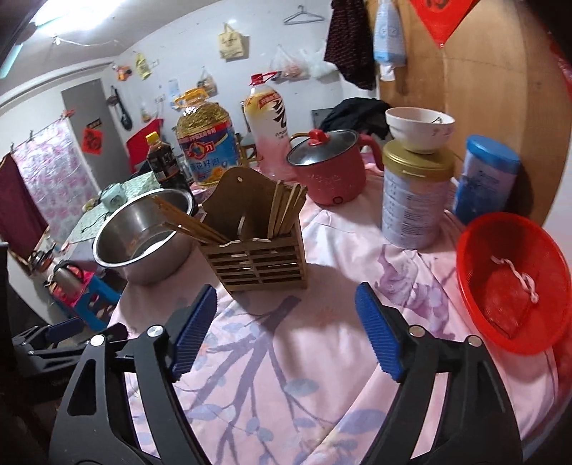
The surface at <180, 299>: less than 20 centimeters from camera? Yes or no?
No.
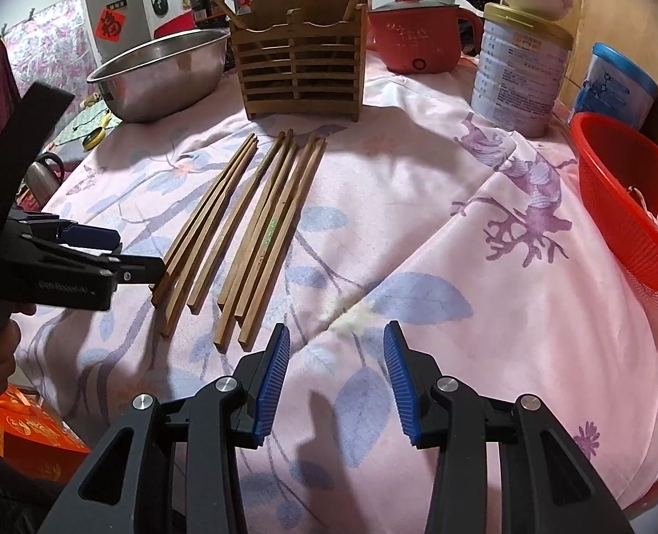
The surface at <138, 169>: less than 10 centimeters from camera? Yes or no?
No.
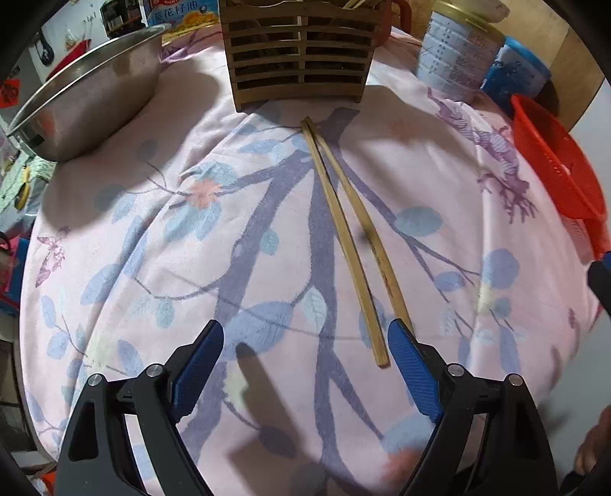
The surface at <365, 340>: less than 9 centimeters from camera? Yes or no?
No.
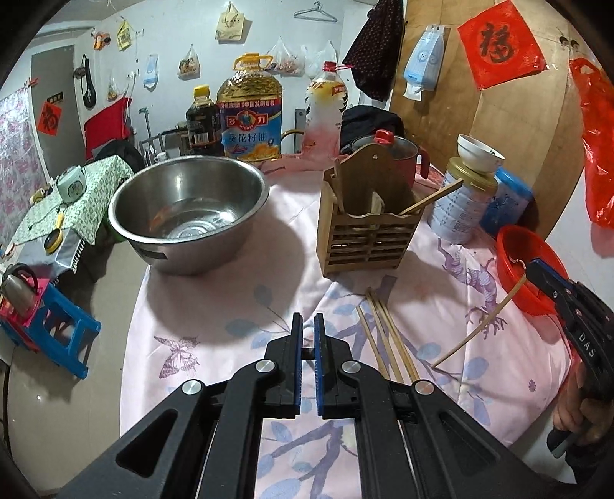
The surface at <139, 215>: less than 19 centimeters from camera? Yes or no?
No.
